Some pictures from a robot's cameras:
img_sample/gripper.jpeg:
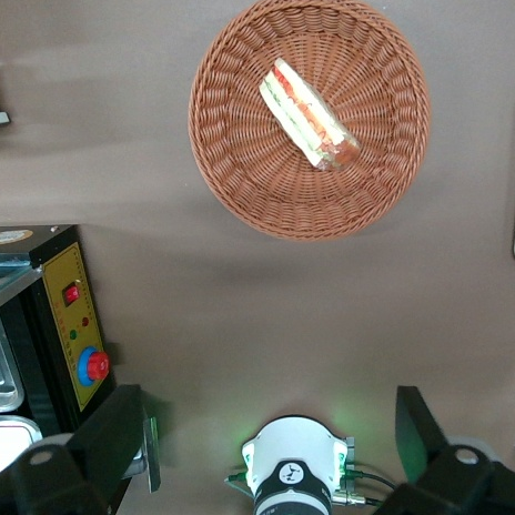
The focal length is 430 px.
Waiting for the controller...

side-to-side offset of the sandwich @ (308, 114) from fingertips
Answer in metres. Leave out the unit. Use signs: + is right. 0.017
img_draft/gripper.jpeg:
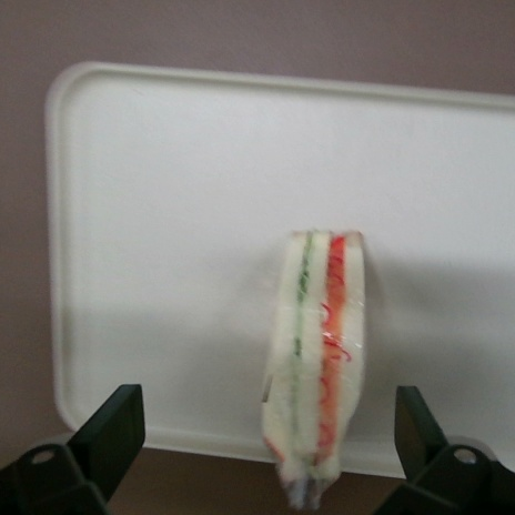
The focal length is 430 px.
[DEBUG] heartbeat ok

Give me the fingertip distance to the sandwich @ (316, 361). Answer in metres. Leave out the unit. 0.074
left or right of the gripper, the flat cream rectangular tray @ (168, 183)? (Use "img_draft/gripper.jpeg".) left
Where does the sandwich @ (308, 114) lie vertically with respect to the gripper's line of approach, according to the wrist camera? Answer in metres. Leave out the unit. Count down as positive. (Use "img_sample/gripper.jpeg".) -0.152
